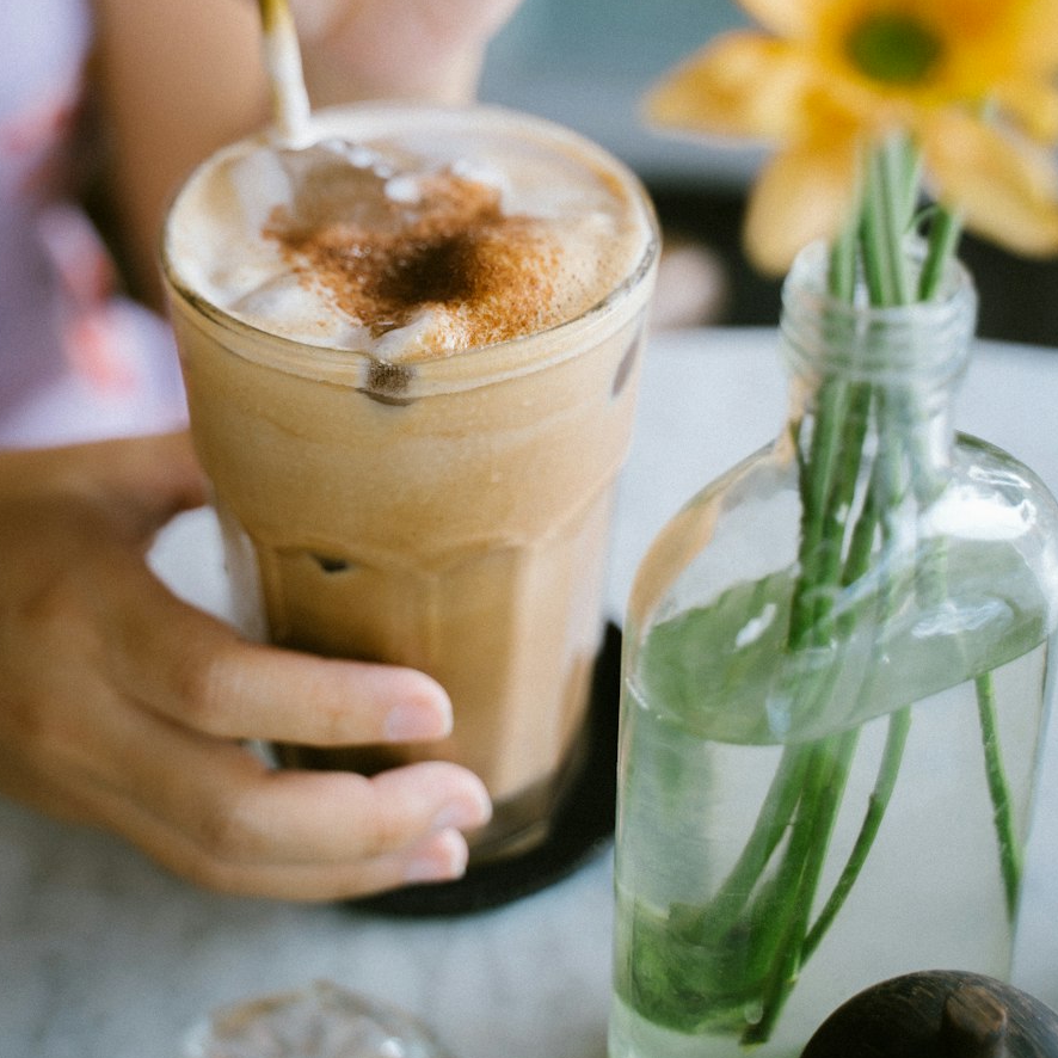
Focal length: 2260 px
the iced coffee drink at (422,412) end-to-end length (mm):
138
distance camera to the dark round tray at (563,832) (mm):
436
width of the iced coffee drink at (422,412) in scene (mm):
81
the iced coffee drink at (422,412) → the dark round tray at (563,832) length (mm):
103
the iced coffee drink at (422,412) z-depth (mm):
383
